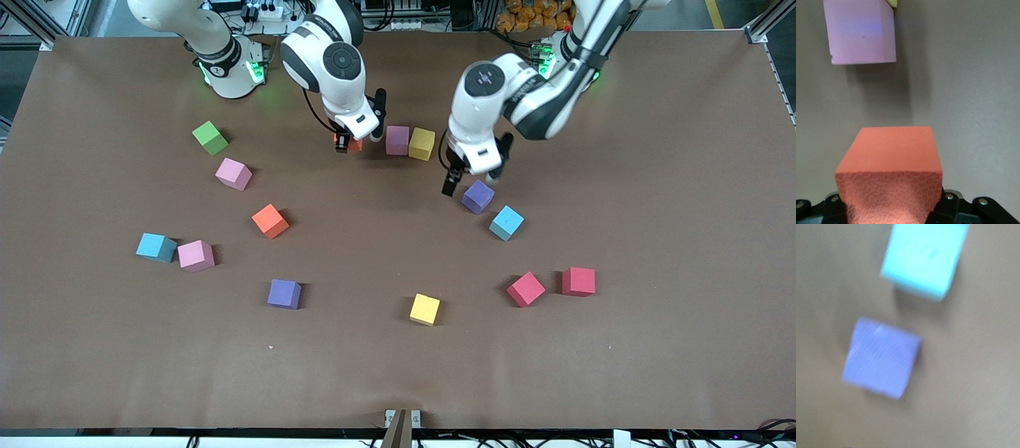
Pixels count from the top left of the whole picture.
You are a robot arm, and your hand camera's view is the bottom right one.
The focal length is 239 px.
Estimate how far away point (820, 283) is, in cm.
26.2
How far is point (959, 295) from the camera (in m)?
0.27
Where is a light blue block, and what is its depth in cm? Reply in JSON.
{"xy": [924, 257], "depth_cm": 20.5}
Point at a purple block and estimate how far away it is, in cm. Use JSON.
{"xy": [881, 356], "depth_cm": 21.9}
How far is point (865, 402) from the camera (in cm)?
28.7
